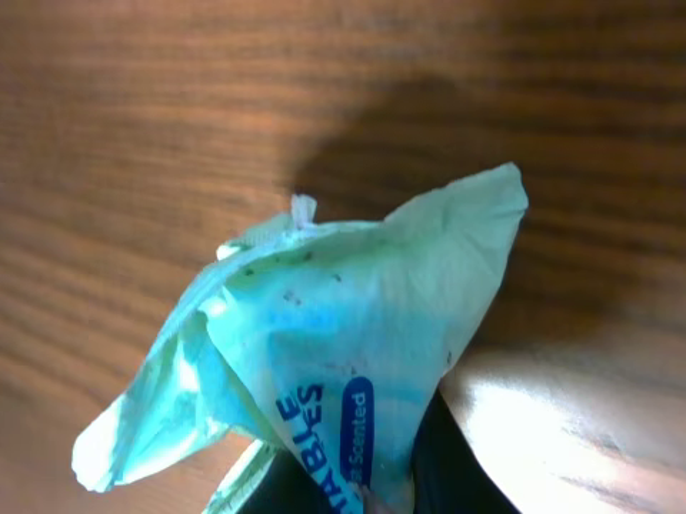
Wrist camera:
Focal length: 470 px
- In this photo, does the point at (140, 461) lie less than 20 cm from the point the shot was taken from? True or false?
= true
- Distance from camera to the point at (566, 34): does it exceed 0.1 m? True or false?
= false
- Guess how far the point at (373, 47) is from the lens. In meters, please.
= 0.089
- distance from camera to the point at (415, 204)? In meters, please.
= 0.080
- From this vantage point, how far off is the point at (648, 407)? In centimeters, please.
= 8.2
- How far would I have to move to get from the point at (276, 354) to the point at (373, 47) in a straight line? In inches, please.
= 2.4
